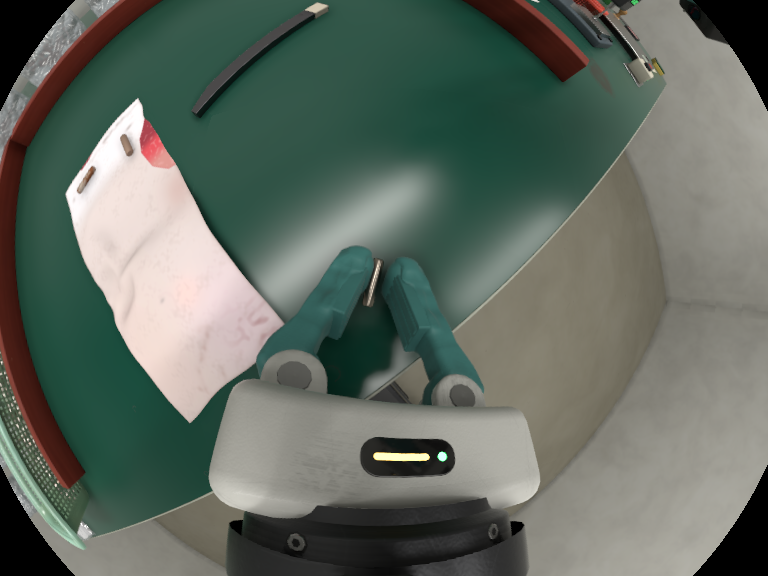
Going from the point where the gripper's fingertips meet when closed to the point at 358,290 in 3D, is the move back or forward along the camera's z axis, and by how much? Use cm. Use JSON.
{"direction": "back", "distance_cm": 2.4}

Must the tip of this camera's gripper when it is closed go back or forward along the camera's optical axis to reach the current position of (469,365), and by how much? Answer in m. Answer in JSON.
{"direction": "back", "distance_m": 0.039}

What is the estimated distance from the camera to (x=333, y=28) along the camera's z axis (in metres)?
0.113

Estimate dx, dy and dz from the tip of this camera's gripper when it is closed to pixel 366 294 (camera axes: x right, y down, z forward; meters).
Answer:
(-0.005, 0.012, 0.000)

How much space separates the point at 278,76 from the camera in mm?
110

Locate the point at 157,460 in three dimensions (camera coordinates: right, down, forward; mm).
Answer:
(-170, 130, 104)

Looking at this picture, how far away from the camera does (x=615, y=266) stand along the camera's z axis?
3.889 ft

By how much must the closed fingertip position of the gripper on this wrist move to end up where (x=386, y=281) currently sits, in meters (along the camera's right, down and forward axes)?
(0.004, 0.006, -0.006)

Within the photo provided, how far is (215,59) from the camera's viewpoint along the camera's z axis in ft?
0.323

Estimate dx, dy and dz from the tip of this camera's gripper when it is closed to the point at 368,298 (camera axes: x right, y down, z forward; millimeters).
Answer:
(-4, 14, 0)

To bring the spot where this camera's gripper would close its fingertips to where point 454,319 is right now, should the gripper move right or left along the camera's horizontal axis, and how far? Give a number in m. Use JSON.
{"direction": "right", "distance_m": 0.042}

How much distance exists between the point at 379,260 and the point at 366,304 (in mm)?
22

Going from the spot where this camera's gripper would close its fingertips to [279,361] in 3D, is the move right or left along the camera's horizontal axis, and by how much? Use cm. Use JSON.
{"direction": "left", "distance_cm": 2.5}

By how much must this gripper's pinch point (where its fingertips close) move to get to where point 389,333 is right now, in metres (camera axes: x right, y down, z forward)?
(0.006, 0.032, 0.009)

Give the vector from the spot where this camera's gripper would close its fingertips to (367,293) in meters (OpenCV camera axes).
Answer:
(-0.005, 0.011, 0.000)

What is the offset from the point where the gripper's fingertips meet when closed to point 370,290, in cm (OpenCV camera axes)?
(-0.4, 1.0, 0.0)

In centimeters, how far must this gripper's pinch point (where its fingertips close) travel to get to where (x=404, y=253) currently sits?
1.8

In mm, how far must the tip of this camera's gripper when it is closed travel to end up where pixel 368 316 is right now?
24
